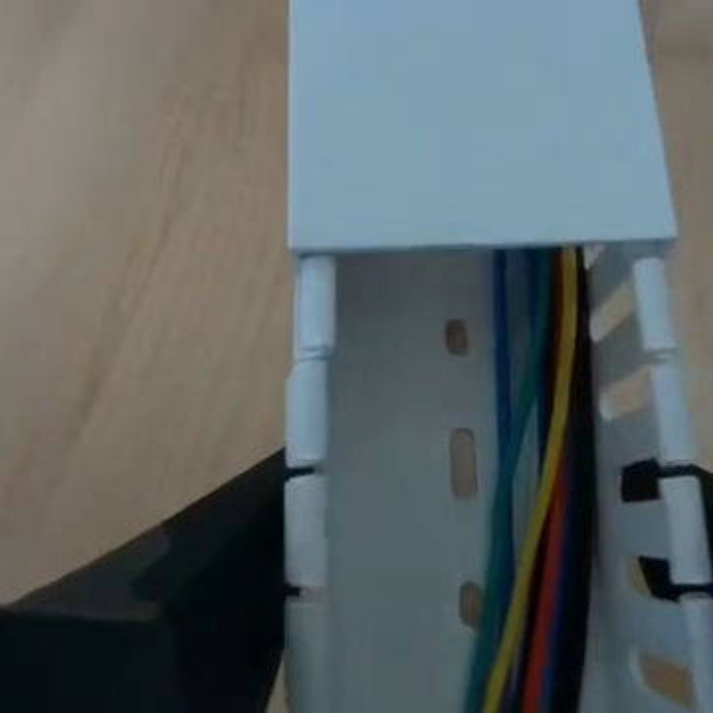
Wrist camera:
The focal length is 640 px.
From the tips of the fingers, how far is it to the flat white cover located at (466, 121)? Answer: 5.6 centimeters away.
